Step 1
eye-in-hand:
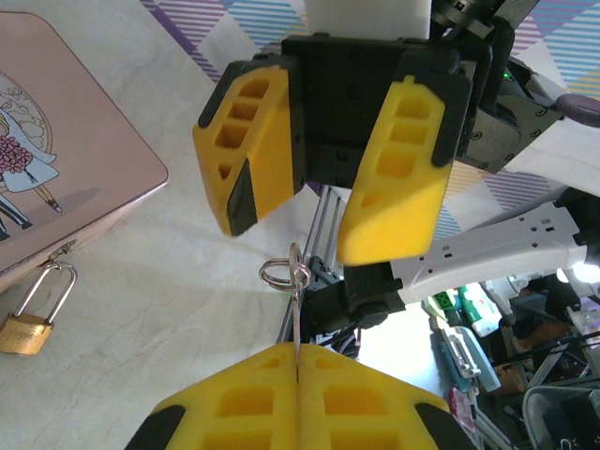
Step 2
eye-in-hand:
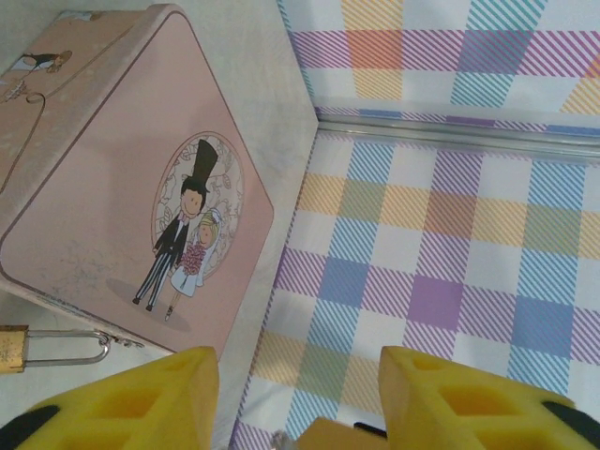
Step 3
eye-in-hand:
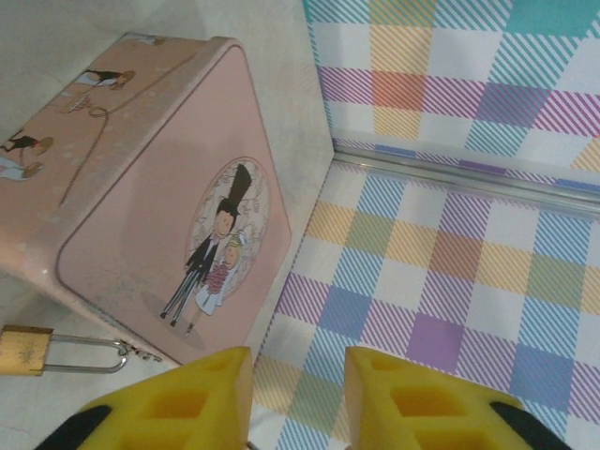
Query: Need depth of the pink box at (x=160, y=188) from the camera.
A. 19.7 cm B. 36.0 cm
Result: A
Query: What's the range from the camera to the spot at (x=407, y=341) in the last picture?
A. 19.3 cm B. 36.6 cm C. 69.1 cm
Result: C
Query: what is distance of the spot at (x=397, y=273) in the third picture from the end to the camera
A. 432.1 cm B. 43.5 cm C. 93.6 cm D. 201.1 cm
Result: B
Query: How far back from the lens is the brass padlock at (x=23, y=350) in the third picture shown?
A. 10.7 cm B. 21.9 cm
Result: B
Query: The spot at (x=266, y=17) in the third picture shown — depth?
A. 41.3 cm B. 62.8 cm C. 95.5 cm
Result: A
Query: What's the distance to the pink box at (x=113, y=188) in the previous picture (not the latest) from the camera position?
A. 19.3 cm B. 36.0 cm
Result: A
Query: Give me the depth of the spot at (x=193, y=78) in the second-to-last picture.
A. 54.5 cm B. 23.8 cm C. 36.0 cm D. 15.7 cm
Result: B
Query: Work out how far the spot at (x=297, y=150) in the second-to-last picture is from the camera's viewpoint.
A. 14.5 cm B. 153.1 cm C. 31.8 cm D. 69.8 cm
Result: D
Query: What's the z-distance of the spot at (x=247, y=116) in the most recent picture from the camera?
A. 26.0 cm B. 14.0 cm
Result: A
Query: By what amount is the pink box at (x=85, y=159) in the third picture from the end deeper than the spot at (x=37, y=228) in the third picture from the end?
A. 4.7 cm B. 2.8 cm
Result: A
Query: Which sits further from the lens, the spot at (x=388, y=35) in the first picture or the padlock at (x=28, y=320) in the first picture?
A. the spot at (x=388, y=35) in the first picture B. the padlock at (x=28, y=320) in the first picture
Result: B
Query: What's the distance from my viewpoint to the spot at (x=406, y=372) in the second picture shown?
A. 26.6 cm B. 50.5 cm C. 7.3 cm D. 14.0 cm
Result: C
